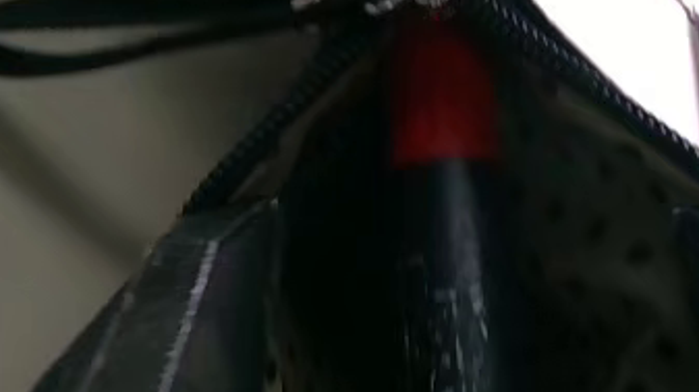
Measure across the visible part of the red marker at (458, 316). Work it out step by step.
Physical size ≈ 1.6 cm
Edge pixels: (404, 322), (524, 311)
Apparent size = sqrt((524 - 404)^2 + (322 - 311)^2) = 121 px
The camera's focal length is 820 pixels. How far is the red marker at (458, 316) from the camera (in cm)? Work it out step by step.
Distance from the camera = focal length * physical size / apparent size = 820 * 1.6 / 121 = 10.8 cm
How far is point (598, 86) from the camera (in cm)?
10.4
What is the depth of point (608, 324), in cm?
10.1
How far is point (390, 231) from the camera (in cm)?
10.4
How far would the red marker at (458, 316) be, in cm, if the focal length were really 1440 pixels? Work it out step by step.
Distance from the camera = focal length * physical size / apparent size = 1440 * 1.6 / 121 = 19.0 cm
